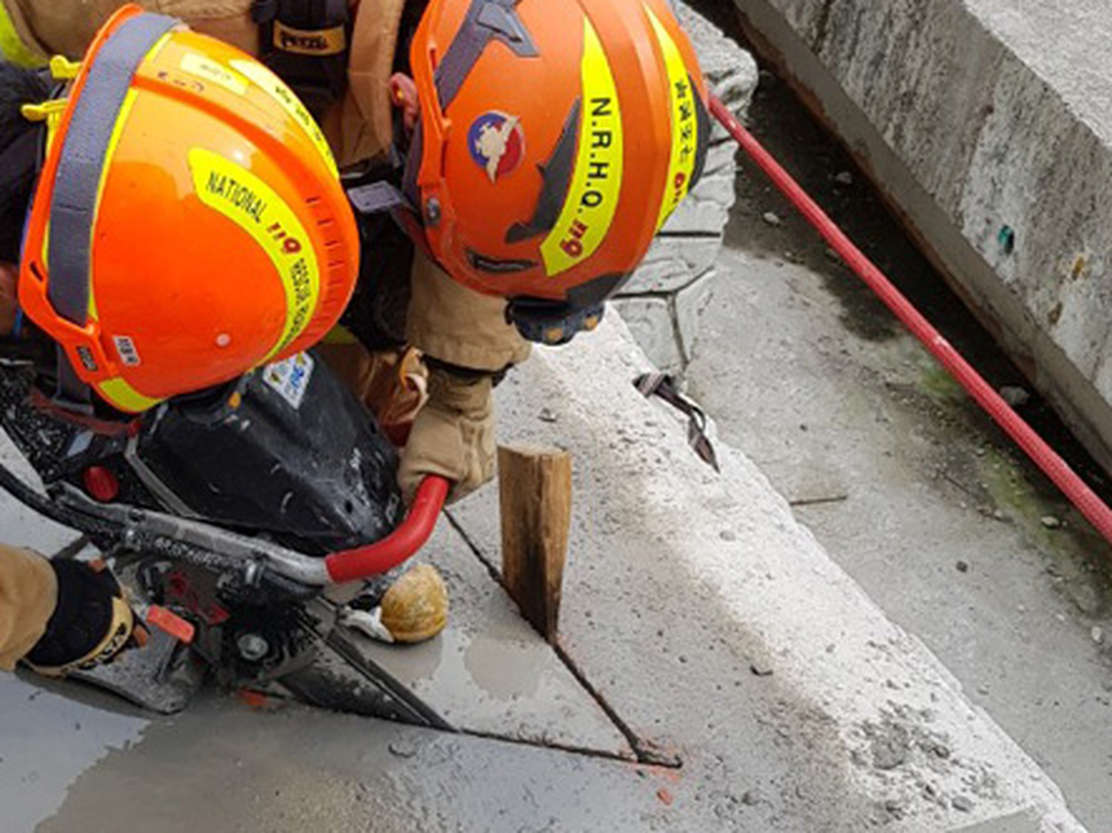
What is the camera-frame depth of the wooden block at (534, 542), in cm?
310.9
